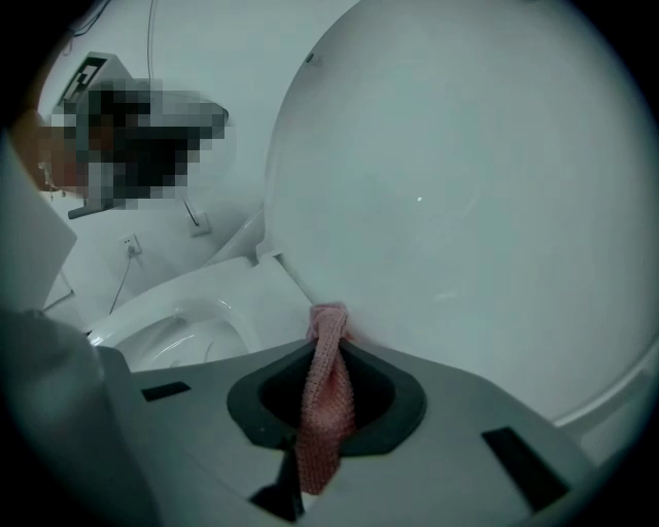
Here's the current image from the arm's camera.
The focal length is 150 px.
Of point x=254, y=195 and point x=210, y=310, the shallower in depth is point x=210, y=310.
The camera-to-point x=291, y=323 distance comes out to 0.141 meters.
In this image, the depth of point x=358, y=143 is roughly 0.107 meters.
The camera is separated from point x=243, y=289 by 0.186 meters.
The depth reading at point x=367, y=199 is 0.111 meters.
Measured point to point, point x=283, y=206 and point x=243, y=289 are 0.125 meters apart.
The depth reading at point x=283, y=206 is 0.205 meters.
